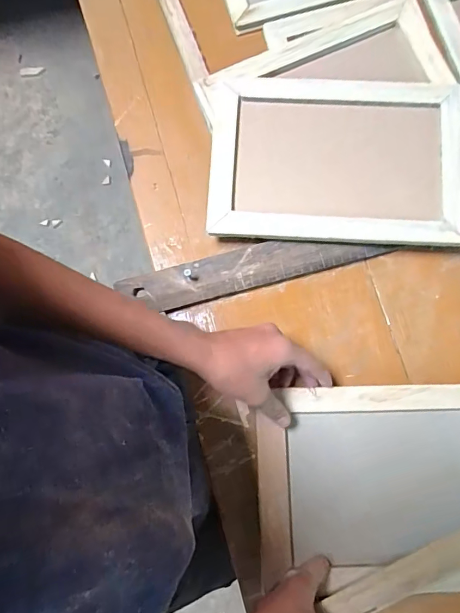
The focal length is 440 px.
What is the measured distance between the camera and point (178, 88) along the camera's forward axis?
57.9cm

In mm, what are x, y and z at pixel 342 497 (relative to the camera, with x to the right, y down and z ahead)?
(123, 210, 465)

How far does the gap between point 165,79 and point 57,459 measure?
53.5cm

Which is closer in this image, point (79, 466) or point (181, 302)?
point (79, 466)

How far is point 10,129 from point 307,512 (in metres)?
1.519

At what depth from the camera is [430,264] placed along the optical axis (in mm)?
523

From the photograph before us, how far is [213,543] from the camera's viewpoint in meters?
0.503

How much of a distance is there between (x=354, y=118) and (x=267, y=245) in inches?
7.55

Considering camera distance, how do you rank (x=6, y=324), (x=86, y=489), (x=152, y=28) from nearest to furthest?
(x=86, y=489) < (x=6, y=324) < (x=152, y=28)

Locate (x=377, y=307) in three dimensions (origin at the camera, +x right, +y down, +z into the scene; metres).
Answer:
(0.176, 0.001, 0.512)

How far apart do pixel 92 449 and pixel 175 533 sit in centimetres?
8.3

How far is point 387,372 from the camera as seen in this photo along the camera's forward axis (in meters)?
0.497

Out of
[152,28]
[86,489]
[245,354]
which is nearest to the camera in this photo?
[86,489]

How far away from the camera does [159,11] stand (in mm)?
608

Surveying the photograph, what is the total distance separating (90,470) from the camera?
0.233 metres

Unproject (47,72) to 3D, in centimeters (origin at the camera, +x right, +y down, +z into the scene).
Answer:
(-61.6, -79.4, 153.4)

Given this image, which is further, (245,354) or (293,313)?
(293,313)

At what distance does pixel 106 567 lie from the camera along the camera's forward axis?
0.682ft

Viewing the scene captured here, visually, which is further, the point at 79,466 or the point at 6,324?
the point at 6,324

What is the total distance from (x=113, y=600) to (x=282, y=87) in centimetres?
54.7

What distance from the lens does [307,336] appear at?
0.502 m

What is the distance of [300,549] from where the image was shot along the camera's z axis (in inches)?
17.56

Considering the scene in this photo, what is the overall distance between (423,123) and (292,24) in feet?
0.736
